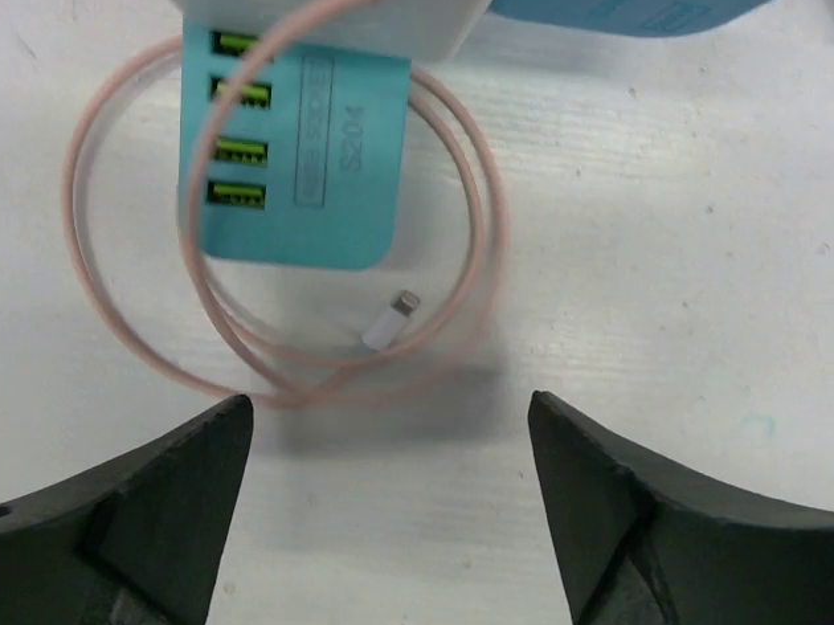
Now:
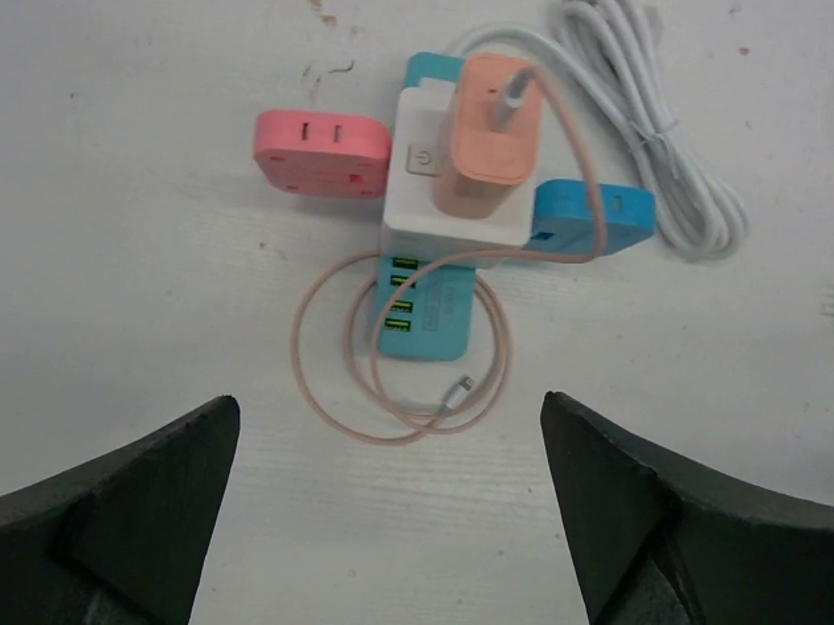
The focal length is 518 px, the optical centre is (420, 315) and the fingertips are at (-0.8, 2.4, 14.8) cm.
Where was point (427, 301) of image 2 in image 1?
[301, 140]
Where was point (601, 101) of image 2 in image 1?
out of view
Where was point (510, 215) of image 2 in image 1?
out of view
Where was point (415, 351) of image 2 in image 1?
[282, 252]
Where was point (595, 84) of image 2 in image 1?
out of view
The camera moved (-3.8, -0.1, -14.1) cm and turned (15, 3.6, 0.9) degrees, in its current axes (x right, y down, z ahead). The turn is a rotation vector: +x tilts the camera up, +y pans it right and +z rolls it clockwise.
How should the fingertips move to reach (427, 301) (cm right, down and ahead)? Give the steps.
Same point in image 1: (301, 140)
Lens distortion: small
Without the rotation = (301, 140) rotated by (-15, -3.6, -0.9) degrees = (271, 282)
Parallax in x = 271 - 427 = -156 px
Pixels from centre = 271 - 420 = -149 px
Depth = (focal length · move right - pixels from centre · move ahead) / parallax = (518 · (-3.8) - (-149) · (-14.1)) / (-156) = (-1968.4 - 2100.9) / (-156) = -4069.3 / (-156) = 26.1 cm
Right of the camera = (x - centre x) · depth / focal length = (427 - 420) · 26.1 / 518 = 0.4 cm
Down from the camera = (y - centre y) · depth / focal length = (301 - 315) · 26.1 / 518 = -0.7 cm
From the fingertips = (right, down, depth) - fingertips = (0.4, -0.7, 26.1) - (-0.8, 2.4, 14.8) = (1.2, -3.1, 11.3) cm
Between the fingers? no
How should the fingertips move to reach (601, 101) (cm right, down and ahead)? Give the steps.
Same point in image 1: out of view, so can't triangulate
Depth by eye ≈ 30.4 cm
Right of the camera ≈ 10.7 cm
Down from the camera ≈ -12.7 cm
From the fingertips = (right, down, depth) - fingertips = (10.7, -12.7, 30.4) - (-0.8, 2.4, 14.8) = (11.5, -15.1, 15.6) cm
Between the fingers? no
